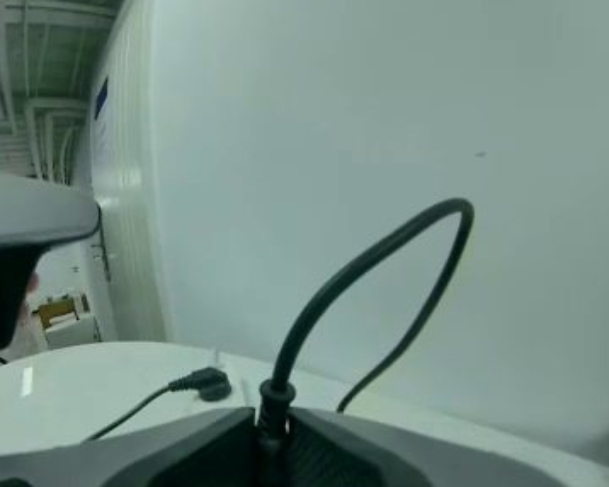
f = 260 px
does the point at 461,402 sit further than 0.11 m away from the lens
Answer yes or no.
Yes
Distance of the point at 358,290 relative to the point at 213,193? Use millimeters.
288
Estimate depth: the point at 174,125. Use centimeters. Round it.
48
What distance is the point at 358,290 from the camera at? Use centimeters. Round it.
28
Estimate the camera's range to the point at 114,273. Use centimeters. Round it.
98
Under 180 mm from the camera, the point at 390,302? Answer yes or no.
No
